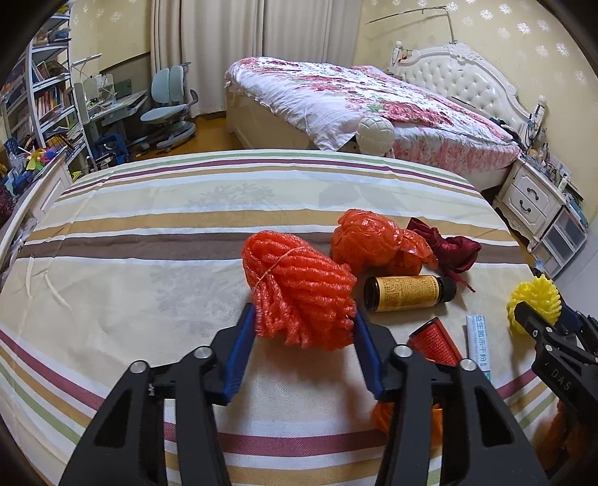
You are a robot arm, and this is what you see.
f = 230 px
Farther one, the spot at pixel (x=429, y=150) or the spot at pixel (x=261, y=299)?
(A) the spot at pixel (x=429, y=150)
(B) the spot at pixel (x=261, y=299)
(A) the spot at pixel (x=429, y=150)
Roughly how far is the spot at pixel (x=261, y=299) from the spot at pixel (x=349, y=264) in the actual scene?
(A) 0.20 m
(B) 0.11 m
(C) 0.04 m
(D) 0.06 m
(D) 0.06 m
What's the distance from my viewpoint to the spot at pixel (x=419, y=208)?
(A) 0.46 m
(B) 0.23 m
(B) 0.23 m
